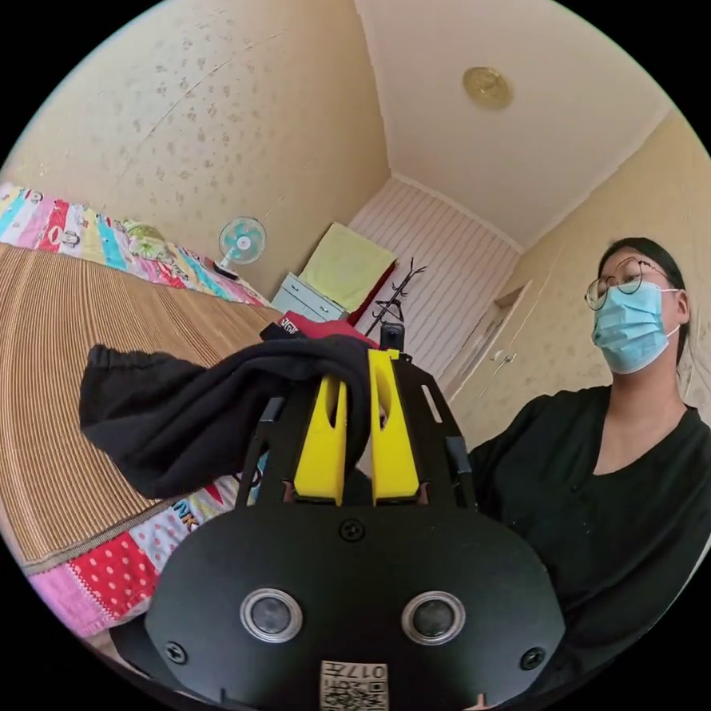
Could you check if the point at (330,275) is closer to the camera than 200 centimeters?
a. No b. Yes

a

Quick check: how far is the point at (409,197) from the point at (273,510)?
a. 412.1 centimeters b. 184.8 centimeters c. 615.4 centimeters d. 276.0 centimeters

a

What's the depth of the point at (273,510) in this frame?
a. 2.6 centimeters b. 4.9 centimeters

b

